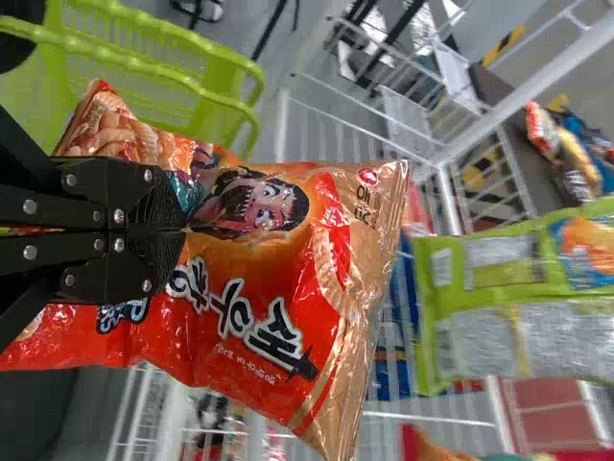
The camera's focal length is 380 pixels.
Depth estimate for the point at 431,381, please. Answer in metres. Tell me briefly.
Answer:
Roughly 0.351 meters.
So how far away from us is the point at 7,161 in this picture? Answer in metres. Tell me briefly.
Answer:
About 0.096 meters.
Estimate the true distance between the point at 488,337 and the point at 7,161. Answer in metres. Tell me briefly.
Answer:
approx 0.332 meters
How far does the point at 524,325 lie from the point of view of this shot? Answer in metres. Tell me briefly.
Answer:
That's 0.299 meters.
How far off is the point at 432,260 from whoever took this picture? Answer in metres. Tell me briefly.
Answer:
The camera is 0.386 meters from the point at 432,260.
I wonder if the point at 527,242 is further away from the camera than the point at 356,72.
Answer:
no
What is the depth value of the point at 488,337? Answer in metres. Tell me briefly.
Answer:
It's about 0.314 meters away.
Could you tell me how far apart the point at 431,381 and the point at 524,325 really are? Answer in metres. Tell me briefly.
Answer:
Best guess: 0.102 meters.
